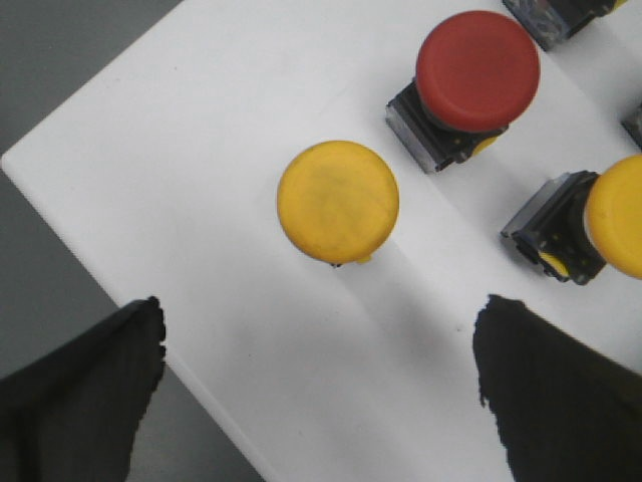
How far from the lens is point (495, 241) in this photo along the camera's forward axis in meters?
0.22

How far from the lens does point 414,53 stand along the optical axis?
0.758 feet

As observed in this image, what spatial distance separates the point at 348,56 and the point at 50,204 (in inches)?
6.03

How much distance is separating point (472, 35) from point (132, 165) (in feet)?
0.51

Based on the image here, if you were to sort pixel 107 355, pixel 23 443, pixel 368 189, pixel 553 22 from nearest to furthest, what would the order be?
pixel 23 443 < pixel 107 355 < pixel 368 189 < pixel 553 22

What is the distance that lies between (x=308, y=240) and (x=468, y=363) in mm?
112

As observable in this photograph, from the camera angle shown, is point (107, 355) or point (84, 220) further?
point (84, 220)

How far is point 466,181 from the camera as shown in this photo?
0.23 meters

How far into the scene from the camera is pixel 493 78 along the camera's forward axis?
0.499 ft

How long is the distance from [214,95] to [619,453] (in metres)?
0.21

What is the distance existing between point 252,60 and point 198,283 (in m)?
0.11

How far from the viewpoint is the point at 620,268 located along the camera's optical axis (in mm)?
149

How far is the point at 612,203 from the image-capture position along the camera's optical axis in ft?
0.49

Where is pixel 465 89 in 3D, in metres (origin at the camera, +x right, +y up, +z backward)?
(0.044, 0.040, -0.152)

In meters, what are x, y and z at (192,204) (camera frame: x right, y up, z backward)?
(-0.060, 0.007, -0.226)

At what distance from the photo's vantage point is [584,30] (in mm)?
231

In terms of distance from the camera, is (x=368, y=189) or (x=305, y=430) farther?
(x=305, y=430)

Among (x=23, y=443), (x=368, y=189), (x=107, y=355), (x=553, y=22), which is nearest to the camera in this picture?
(x=23, y=443)

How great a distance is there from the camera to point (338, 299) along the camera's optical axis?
0.22 meters

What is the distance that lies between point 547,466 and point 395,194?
0.271ft

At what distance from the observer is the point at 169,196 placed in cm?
22.6

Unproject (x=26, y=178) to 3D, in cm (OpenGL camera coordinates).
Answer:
(-13.6, 1.9, -22.8)

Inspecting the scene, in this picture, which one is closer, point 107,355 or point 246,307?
point 107,355
